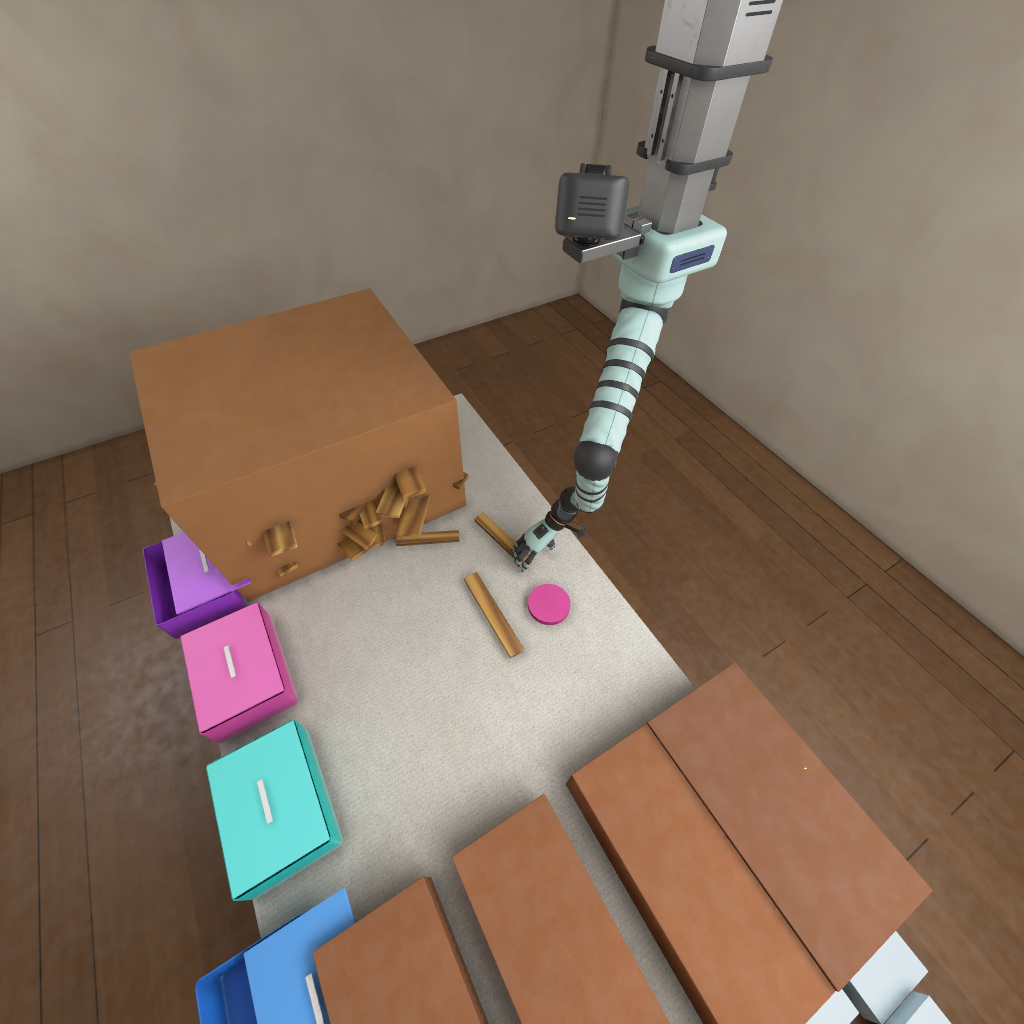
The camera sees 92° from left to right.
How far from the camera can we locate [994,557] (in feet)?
6.833

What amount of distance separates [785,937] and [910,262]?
229.5cm

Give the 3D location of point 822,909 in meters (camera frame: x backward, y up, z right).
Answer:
(-0.931, -0.752, 0.587)

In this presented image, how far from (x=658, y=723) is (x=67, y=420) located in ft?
10.694

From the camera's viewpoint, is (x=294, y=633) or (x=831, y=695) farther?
(x=831, y=695)

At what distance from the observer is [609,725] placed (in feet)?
4.114

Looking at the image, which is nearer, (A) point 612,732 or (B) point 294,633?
(A) point 612,732

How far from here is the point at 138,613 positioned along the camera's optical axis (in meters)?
2.183

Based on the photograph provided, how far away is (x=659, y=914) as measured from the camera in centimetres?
93.0

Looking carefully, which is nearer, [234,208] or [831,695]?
[831,695]

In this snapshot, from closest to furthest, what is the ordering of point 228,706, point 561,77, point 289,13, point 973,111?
point 228,706, point 973,111, point 289,13, point 561,77

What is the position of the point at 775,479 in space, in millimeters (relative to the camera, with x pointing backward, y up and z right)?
(-2723, 180, 1459)

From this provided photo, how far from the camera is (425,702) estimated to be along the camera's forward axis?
1.280m

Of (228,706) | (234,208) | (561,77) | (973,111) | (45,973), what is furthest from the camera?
(561,77)

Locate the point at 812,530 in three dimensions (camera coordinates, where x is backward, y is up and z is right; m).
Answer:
(-2.519, -0.095, 1.539)

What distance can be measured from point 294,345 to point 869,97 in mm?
2272

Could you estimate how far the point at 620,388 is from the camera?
105.9cm

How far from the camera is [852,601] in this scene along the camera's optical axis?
2.280 m

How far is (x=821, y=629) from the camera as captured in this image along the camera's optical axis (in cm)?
219.4

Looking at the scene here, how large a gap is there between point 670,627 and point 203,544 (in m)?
1.813

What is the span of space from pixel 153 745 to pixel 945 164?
3.571 metres

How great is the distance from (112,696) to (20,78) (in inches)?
91.28

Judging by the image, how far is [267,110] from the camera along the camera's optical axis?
2177 millimetres
